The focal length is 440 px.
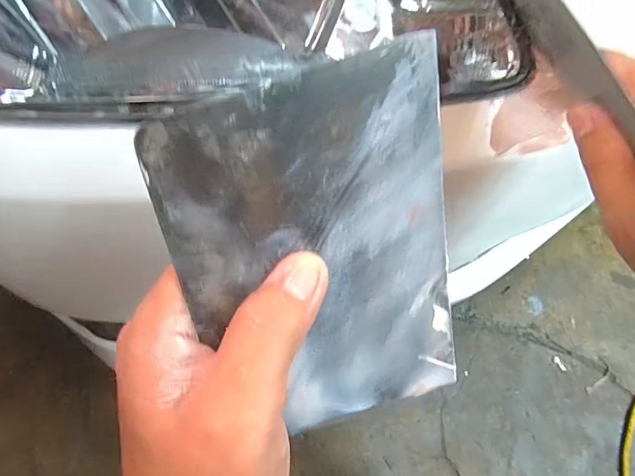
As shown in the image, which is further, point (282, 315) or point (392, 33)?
point (392, 33)

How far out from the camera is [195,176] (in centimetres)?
13.3

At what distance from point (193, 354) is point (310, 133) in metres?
0.080

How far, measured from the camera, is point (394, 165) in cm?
15.0

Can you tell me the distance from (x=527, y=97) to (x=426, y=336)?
187mm

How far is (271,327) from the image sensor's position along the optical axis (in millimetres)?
128

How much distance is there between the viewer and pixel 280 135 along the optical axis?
0.135m

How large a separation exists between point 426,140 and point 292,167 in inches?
1.88

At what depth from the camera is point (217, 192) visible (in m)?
0.136

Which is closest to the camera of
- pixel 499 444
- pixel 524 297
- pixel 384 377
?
pixel 384 377

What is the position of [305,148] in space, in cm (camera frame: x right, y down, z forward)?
(-0.4, -2.8, 13.9)

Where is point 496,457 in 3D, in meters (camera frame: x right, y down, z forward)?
(0.315, 0.387, 0.774)

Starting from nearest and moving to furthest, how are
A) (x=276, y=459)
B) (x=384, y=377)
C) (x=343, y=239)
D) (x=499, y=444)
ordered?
(x=276, y=459) < (x=343, y=239) < (x=384, y=377) < (x=499, y=444)

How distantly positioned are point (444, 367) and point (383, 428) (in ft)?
2.139

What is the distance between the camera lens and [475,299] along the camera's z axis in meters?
0.932

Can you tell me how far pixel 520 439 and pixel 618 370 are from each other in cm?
25.8

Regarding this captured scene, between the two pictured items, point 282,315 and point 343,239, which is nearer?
point 282,315

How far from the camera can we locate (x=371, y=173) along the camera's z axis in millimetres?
149

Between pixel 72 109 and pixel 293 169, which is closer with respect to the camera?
pixel 293 169

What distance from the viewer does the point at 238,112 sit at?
130mm

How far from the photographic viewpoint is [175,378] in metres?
0.135

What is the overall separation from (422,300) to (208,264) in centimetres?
8.5

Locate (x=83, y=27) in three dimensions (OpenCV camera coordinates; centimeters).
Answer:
(-13.0, -11.7, 24.1)
